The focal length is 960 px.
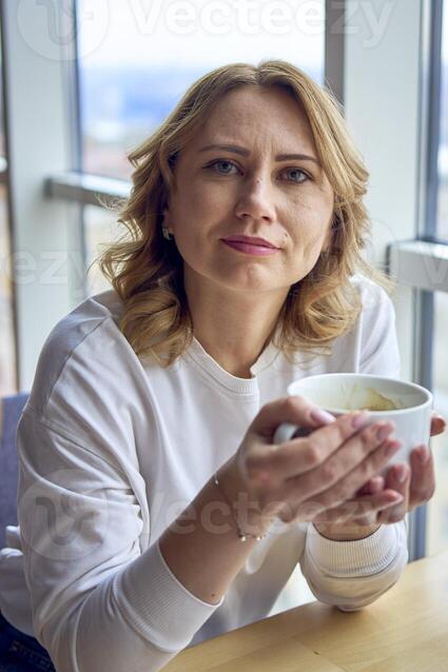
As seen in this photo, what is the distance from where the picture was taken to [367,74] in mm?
1512

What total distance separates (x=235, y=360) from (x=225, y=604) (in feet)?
1.02

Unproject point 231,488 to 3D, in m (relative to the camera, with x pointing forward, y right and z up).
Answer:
(0.92, 0.01, -0.14)

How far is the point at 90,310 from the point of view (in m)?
1.20

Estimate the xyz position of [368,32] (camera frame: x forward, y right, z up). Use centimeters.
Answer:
(150, 23, 48)

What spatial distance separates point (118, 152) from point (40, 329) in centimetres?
56

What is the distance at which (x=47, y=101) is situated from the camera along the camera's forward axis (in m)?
2.52

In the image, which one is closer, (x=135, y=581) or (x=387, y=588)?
(x=135, y=581)

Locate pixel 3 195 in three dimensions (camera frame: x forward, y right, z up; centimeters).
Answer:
(279, -64, 41)

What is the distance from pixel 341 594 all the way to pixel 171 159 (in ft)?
1.89

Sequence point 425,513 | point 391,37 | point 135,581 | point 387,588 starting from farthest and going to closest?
point 425,513, point 391,37, point 387,588, point 135,581

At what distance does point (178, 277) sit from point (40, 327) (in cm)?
148

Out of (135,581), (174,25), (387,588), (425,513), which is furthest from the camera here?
(174,25)

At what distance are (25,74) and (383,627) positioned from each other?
1821mm

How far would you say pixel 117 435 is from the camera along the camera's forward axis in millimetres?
1125

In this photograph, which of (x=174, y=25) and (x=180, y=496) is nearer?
(x=180, y=496)

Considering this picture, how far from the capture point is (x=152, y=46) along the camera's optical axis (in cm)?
225

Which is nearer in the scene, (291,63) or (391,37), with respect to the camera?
(291,63)

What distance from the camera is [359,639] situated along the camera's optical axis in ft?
3.59

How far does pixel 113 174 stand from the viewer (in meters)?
2.44

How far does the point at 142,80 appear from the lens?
7.57 feet

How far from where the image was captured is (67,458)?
107 centimetres

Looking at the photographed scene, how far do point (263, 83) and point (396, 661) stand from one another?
70 centimetres
